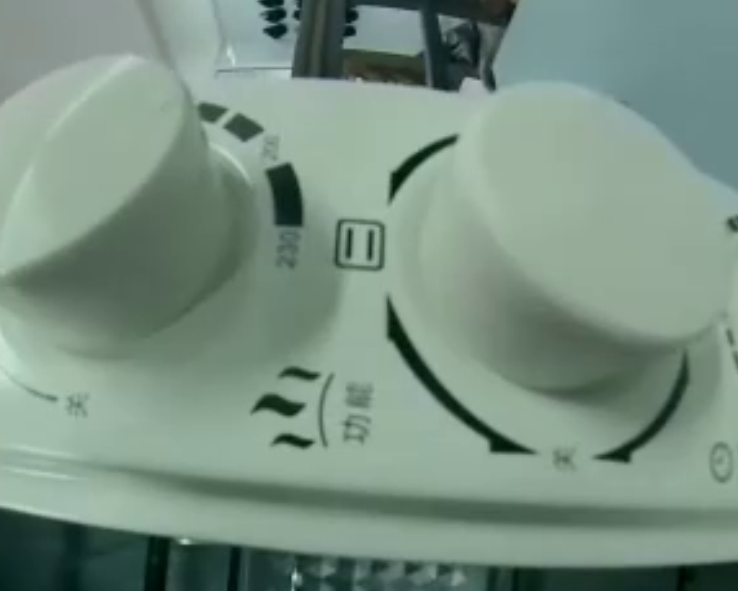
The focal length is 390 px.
Does point (628,171) fall at a range of less than 3.3 in from the camera? Reply YES or NO. Answer: YES
Does point (50,499) fall at a range of less than 1.1 in from the camera? Reply YES or NO. Answer: NO
Does point (27,489) fall at a range of less than 4 in from the camera? Reply YES or NO. Answer: YES
Does point (305,243) fall at a range of less than 1.4 in from the camera? Reply YES or NO. Answer: NO
Does point (138,494) fall at a range of less than 2.8 in from the camera? Reply YES or NO. Answer: YES
Does point (184,491) fall at a range of less than 1.2 in from the camera? Reply YES or NO. Answer: NO
What is the true 3D distance from point (50,499) to point (628,171)? Answer: Approximately 4.0 in
